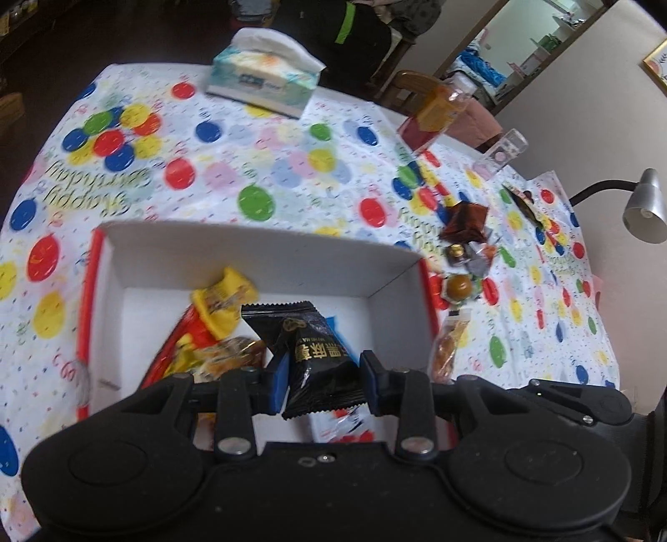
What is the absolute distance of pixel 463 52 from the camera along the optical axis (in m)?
2.667

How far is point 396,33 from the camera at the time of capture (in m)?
1.417

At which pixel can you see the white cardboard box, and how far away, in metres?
[251, 254], 0.243 metres

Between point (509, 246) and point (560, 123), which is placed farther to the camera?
point (560, 123)

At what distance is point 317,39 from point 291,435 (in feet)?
6.148

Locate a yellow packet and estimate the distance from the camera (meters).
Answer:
[223, 298], 0.253 meters

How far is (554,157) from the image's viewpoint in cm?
83.9

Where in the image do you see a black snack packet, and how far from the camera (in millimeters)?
(310, 350), 140 millimeters

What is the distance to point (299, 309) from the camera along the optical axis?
0.167m

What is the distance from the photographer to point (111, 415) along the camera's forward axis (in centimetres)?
6.1

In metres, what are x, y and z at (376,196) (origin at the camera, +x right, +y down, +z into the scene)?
(0.072, -0.128, 0.440)

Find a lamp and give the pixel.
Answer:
(641,208)

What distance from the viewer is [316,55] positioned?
1492mm

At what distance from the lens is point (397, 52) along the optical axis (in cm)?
156.6

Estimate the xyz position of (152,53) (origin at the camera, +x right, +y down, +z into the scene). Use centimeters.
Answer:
(-108.4, -142.6, 129.3)

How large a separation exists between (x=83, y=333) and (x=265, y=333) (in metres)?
0.114

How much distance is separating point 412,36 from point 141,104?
75.75 inches

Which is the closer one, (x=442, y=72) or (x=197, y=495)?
(x=197, y=495)

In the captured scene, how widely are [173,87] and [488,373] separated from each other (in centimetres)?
64.8

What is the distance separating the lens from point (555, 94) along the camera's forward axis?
77.6 cm

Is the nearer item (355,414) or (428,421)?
(428,421)
